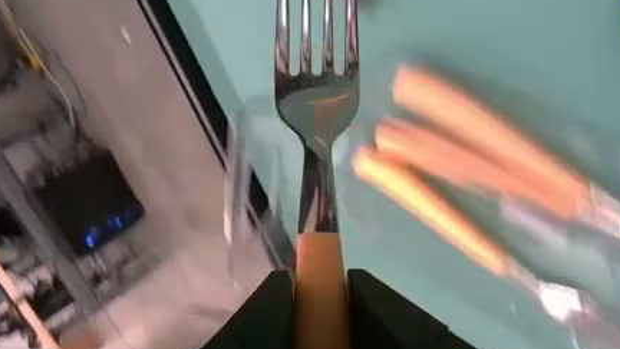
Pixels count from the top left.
Is pixel column 116, row 231 farther from the camera than pixel column 429, row 227, or is it the other way around?
a) pixel column 116, row 231 b) pixel column 429, row 227
a
Is pixel column 544, row 303 farther from the camera than pixel column 19, row 165, or is it the other way around?
a) pixel column 544, row 303 b) pixel column 19, row 165
b
Is pixel column 95, row 125 farther from the camera than pixel column 523, row 223, or is it the other way around?
a) pixel column 95, row 125 b) pixel column 523, row 223
a
How far do you reckon pixel column 116, row 231 is from pixel column 544, row 303?
a) 1.34 m b) 0.65 m c) 2.74 m
c
Tell me the distance from the viewpoint to pixel column 194, row 196.
a) 1.22 m b) 2.26 m
b
What distance is there between pixel column 194, row 196 and pixel column 523, row 223?
a) 2.11 m b) 3.80 m
a
Next, the distance between pixel column 19, row 165 and pixel column 429, row 227.
a) 1.59 m b) 3.16 m
b
